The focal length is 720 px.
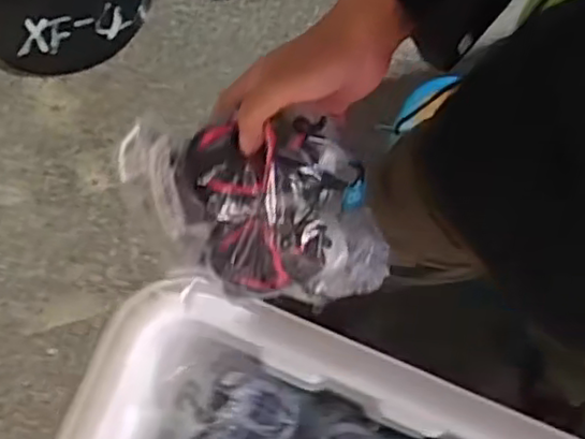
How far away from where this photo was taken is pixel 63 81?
1.635 meters

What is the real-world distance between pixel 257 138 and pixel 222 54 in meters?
1.189

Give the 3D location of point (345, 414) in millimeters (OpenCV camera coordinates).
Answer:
(69, 257, 961)

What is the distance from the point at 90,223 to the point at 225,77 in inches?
17.42

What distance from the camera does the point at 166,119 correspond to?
1.635m

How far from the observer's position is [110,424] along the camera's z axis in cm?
81.7

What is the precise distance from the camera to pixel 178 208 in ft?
1.752

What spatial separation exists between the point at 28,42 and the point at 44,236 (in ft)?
1.518

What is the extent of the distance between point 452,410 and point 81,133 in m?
1.121

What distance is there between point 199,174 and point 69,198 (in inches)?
44.81

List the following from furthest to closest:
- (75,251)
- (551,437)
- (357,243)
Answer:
(75,251) → (551,437) → (357,243)

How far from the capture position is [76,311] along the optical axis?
1511 millimetres

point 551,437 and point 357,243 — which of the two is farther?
point 551,437

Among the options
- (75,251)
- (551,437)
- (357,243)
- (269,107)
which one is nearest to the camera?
(269,107)

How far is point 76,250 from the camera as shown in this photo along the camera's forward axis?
153.7 centimetres

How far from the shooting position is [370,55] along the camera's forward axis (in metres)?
0.503

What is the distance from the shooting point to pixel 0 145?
1.596 metres

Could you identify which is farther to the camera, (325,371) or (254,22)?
(254,22)

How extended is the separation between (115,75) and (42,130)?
207 millimetres

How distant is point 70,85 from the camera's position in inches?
64.21

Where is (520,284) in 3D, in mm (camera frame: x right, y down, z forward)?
(286, 82, 926)

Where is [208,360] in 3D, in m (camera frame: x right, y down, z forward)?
(-0.114, 0.191, 0.984)

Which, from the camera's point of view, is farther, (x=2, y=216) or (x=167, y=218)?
(x=2, y=216)
